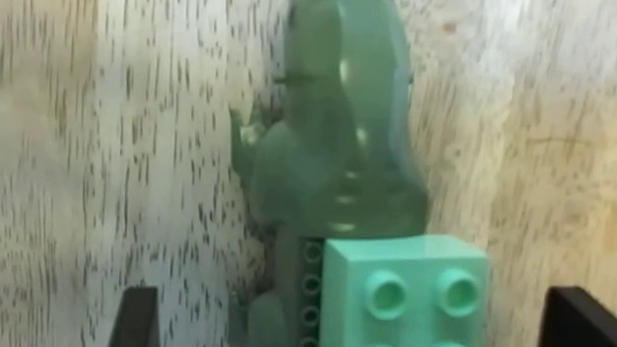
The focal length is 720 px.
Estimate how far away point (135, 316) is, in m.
0.14
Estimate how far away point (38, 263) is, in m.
0.21
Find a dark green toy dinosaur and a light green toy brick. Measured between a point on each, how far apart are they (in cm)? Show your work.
Dark green toy dinosaur: at (351, 120), depth ≈ 16.6 cm
Light green toy brick: at (411, 317), depth ≈ 15.5 cm
Gap across the image ≈ 4.5 cm
Depth gap = 16.6 - 15.5 = 1.1 cm
Straight-line distance = √(gap across the image² + depth gap²) = √(4.5² + 1.1²) = 4.6 cm
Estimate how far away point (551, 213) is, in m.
0.24
